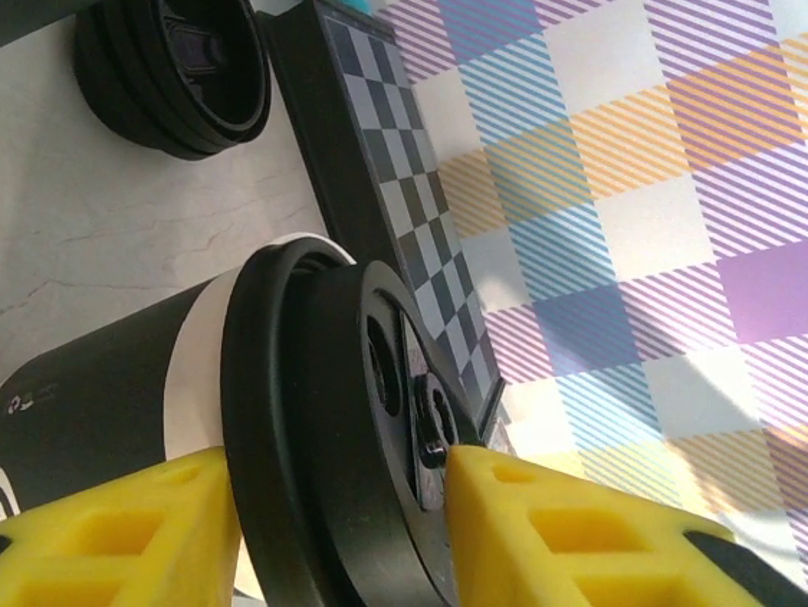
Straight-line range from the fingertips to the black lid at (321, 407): 0.013 m.
